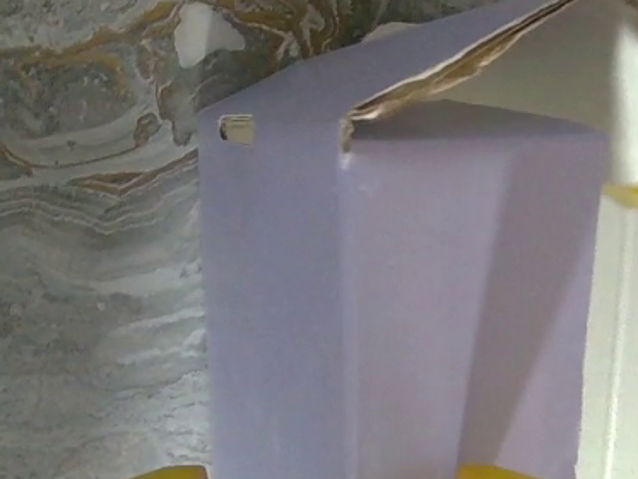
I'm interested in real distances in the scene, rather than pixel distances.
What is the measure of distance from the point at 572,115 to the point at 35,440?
0.592ft

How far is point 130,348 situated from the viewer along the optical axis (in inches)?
8.43

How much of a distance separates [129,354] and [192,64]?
0.094 metres

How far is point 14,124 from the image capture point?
19.1 centimetres

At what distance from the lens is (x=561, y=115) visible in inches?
5.14

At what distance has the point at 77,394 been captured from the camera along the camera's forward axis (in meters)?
0.210

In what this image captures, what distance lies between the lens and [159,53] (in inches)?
7.99

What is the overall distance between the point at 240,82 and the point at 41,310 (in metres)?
0.093

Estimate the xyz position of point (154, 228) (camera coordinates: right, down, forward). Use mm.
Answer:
(-51, -3, 211)

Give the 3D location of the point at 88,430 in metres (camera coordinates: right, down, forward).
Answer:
(-0.074, 0.061, 0.213)

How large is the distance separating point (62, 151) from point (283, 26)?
3.10 inches

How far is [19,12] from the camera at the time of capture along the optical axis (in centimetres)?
18.7

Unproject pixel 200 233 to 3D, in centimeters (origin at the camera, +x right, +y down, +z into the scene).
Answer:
(-3.8, -0.2, 21.6)

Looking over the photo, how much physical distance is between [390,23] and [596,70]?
11.6 centimetres

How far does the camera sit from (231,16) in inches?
8.23

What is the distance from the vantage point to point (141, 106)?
203mm

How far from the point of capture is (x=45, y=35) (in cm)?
19.0

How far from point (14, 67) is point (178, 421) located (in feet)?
0.398
